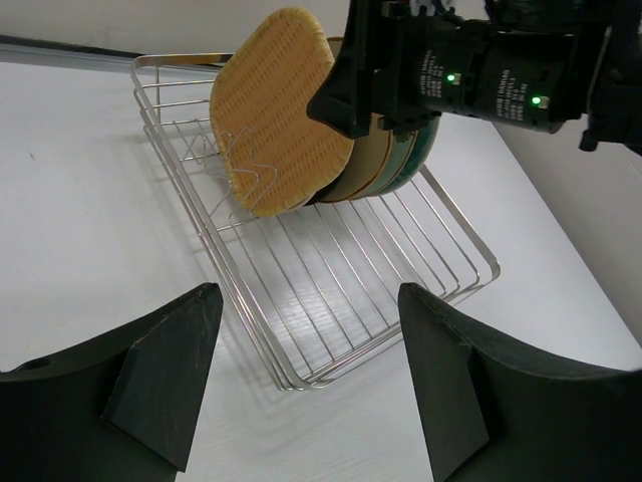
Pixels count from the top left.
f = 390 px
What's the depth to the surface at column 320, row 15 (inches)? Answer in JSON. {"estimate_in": 24.8}
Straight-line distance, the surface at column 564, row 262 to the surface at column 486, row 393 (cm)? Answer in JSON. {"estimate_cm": 78.0}
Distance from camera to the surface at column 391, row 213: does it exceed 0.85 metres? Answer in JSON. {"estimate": false}
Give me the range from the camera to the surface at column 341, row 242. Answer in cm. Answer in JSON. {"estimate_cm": 54.2}
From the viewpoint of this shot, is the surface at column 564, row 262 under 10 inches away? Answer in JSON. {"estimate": false}
